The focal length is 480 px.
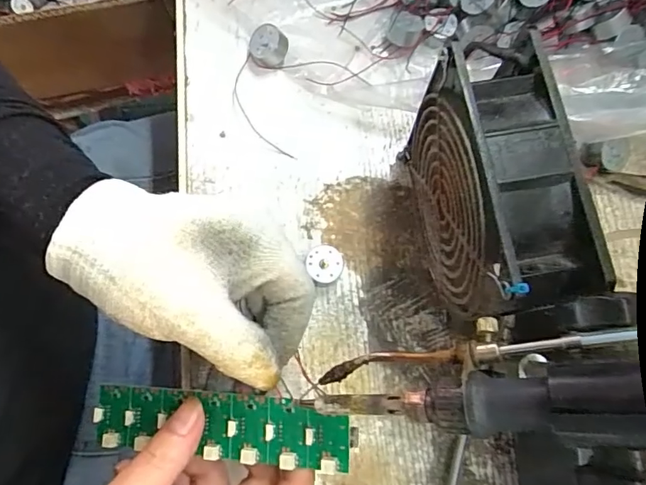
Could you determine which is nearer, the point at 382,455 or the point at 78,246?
the point at 78,246

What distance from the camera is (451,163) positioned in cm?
23.0

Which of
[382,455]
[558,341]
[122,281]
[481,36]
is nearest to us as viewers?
[558,341]

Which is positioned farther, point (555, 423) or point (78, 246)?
point (78, 246)

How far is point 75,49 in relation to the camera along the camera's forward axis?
1.991 feet

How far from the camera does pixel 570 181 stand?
19.5 centimetres

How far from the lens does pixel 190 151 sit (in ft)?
1.058

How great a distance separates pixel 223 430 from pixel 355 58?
258 millimetres

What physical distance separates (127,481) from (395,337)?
6.48 inches

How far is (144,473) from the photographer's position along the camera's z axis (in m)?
0.211

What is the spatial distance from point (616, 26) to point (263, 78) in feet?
0.777

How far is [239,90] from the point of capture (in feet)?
1.080

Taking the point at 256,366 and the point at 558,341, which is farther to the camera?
the point at 256,366

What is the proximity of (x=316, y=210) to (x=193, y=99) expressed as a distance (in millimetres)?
116

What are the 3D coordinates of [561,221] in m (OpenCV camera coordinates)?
(0.099, -0.009, 0.199)

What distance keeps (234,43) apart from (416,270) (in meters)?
0.204

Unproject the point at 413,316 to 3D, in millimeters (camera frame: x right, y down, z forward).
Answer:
(57, 47, 301)

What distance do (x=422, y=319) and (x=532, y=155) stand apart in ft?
0.445

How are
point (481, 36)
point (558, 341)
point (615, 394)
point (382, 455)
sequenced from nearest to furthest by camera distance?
1. point (615, 394)
2. point (558, 341)
3. point (382, 455)
4. point (481, 36)

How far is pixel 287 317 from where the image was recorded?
231 mm

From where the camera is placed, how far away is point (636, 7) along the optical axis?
31.9cm

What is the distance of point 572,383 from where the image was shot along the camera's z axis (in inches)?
5.98

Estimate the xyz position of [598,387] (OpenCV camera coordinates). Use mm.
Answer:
(85, 45, 148)
